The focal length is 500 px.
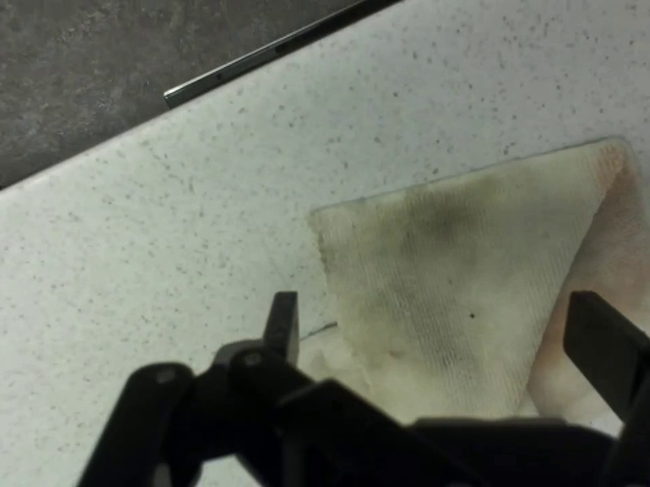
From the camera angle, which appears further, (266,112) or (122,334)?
(122,334)

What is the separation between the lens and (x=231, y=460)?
0.286m

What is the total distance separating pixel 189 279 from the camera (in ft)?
0.782

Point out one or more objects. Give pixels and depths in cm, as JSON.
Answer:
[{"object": "cloth", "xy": [453, 270], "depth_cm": 23.1}]

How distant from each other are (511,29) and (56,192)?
203mm

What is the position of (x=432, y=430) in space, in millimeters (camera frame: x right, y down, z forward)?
(20, 35, 93)

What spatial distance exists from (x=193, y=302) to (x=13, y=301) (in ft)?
0.277

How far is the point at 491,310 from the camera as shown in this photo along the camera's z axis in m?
0.232

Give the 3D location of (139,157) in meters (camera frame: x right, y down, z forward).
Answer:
(-0.079, -0.037, 0.214)

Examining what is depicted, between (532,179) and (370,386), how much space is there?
129 mm

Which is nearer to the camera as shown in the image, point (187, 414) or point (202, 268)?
point (187, 414)

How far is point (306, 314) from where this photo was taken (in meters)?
0.250

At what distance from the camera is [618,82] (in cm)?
20.6

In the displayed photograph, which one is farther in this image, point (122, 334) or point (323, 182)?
point (122, 334)

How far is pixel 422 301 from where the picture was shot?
0.774 ft

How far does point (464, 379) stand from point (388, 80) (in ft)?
0.474

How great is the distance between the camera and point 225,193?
0.222 m

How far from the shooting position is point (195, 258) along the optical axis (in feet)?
0.768
